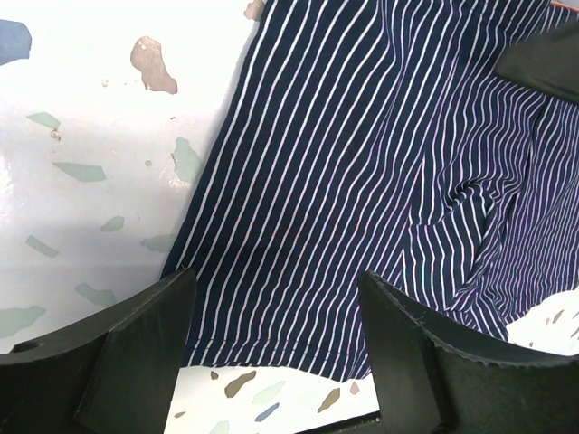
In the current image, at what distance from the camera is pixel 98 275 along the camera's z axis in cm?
13.4

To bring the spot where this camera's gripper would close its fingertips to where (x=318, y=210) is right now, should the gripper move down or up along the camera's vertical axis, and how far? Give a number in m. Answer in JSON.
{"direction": "up", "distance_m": 0.029}

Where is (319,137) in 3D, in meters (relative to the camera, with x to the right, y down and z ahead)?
(0.011, -0.037, 0.158)

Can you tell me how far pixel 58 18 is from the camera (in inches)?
4.09

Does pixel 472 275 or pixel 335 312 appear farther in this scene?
pixel 472 275

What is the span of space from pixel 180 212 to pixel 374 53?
0.11 m

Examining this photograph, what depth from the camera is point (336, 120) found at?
0.523ft

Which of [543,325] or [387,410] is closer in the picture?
[387,410]

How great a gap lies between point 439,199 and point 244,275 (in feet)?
0.40

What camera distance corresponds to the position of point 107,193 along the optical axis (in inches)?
4.96

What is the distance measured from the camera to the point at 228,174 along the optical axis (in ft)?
0.47

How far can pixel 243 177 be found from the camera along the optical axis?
0.487ft

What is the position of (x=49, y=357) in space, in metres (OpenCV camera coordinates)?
(-0.044, 0.025, 0.062)

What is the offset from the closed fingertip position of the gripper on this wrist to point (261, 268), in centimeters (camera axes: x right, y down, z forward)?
(-0.8, -0.2, 1.9)

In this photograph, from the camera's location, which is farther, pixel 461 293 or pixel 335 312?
pixel 461 293

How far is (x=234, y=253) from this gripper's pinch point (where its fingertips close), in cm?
2.3

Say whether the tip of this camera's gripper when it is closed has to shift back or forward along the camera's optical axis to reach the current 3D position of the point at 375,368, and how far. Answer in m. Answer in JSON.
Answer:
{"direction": "back", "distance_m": 0.028}

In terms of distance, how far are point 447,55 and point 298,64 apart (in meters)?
0.09

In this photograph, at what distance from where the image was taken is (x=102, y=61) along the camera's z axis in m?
0.11

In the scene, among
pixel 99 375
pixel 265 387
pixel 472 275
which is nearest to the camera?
pixel 99 375

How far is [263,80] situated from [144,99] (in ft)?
0.15

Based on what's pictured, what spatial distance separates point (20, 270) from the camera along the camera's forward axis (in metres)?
0.12

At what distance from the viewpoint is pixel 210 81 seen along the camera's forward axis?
130mm

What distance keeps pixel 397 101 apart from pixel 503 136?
90mm

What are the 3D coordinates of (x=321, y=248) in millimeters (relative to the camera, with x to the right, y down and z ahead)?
(13, 14, 180)

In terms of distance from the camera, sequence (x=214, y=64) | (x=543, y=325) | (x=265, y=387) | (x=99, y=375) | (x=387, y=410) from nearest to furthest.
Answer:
1. (x=99, y=375)
2. (x=387, y=410)
3. (x=214, y=64)
4. (x=265, y=387)
5. (x=543, y=325)

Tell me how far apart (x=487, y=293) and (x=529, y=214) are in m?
0.07
